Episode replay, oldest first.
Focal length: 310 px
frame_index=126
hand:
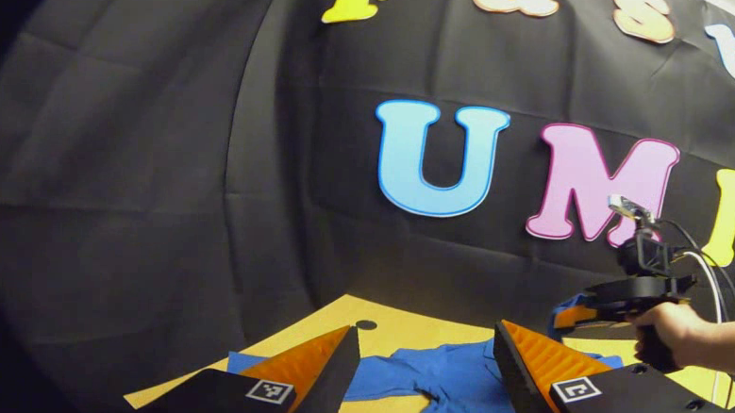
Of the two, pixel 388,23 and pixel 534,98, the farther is pixel 388,23.
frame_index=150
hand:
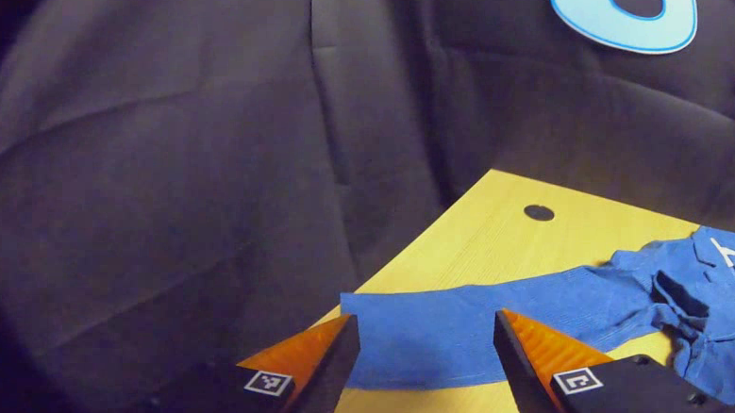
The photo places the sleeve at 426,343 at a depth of 10 inches.
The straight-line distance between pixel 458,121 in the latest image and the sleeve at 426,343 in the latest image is 21 inches.
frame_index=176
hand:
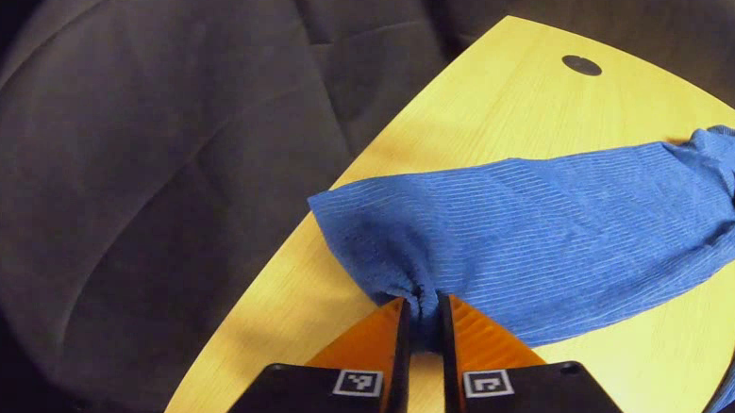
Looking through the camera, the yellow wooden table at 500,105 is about 9 inches away.
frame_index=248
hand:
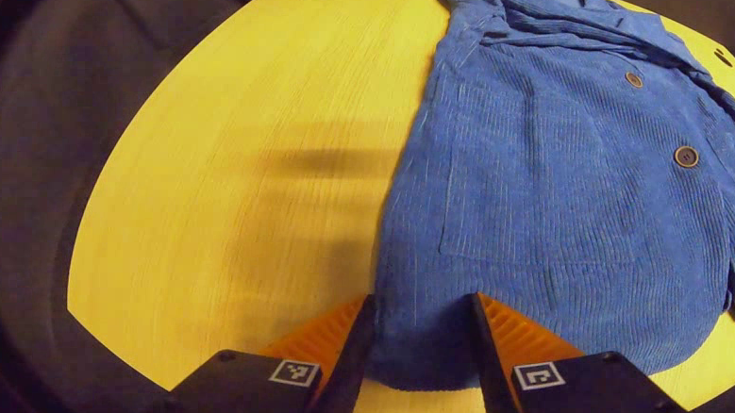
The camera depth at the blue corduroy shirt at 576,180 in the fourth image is 6 inches.
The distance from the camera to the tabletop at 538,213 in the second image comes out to 17 inches.
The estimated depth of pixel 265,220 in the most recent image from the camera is 8 inches.
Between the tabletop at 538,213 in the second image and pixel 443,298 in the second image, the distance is 10 inches.
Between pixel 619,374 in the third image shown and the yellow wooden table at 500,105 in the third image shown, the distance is 10 inches.
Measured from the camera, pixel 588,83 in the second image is 15 inches away.
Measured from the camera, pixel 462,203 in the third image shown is 7 inches away.
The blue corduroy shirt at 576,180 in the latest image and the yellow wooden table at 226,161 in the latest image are 10 inches apart.
